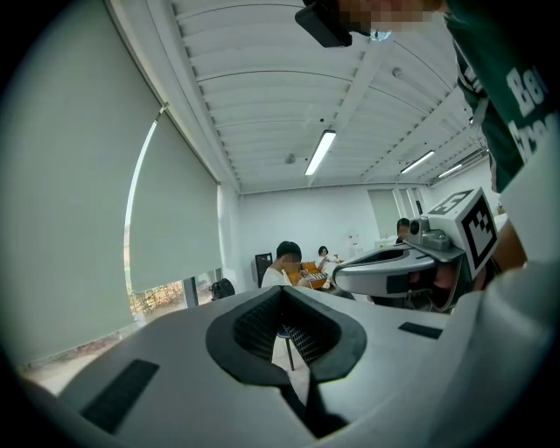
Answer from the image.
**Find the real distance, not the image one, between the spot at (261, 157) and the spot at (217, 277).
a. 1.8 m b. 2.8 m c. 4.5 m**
b

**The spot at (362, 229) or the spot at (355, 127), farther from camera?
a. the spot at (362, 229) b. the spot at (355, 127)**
a

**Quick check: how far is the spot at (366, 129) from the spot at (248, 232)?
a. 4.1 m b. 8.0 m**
a

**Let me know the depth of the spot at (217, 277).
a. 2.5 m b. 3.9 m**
a

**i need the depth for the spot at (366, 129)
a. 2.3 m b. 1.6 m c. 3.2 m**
a

